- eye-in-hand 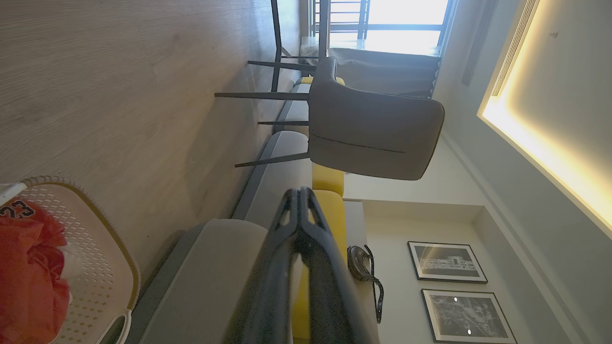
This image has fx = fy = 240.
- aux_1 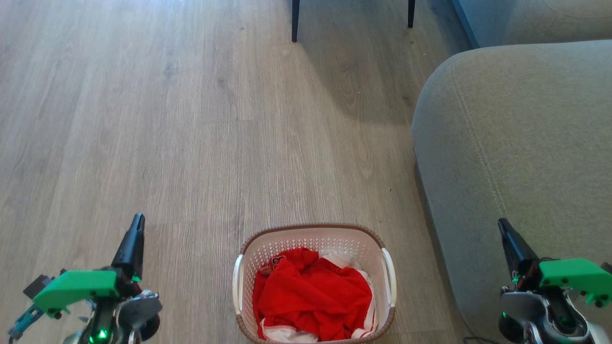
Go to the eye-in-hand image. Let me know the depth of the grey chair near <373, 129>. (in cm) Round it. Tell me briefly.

That's 98 cm.

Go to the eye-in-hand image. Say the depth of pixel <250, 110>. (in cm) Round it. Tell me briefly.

Around 145 cm.

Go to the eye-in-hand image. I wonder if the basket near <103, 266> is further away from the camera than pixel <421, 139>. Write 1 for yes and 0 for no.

0

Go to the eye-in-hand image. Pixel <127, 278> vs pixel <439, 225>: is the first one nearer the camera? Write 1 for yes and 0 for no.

1

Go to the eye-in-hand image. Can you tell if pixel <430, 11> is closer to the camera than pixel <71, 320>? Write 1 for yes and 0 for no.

0

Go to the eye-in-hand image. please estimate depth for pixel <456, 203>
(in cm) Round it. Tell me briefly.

Roughly 259 cm.

